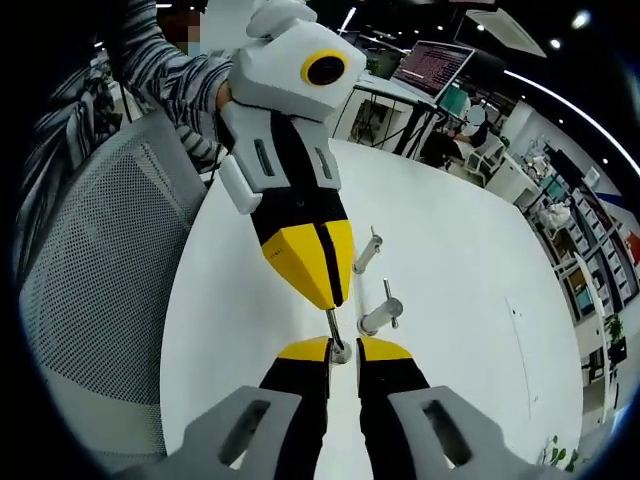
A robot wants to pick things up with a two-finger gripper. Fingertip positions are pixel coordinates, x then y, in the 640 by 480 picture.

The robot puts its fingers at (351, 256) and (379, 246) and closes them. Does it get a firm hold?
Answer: Yes

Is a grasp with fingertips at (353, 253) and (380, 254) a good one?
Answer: Yes

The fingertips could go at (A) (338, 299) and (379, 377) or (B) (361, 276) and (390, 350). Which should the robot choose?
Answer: B

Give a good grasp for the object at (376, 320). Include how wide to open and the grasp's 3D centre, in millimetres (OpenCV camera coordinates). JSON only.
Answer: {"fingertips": [[351, 309], [405, 316]], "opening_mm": 62, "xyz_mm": [48, 71, 207]}

